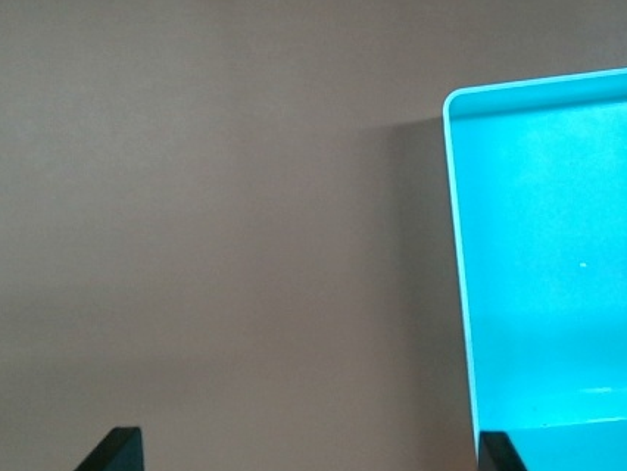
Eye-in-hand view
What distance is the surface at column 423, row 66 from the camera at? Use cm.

Maybe 49.8 cm.

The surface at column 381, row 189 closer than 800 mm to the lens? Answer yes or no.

Yes

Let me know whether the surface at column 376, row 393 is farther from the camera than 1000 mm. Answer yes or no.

No

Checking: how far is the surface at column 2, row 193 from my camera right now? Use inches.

Around 22.0 in.

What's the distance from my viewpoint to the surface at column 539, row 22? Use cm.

About 48.2 cm from the camera.

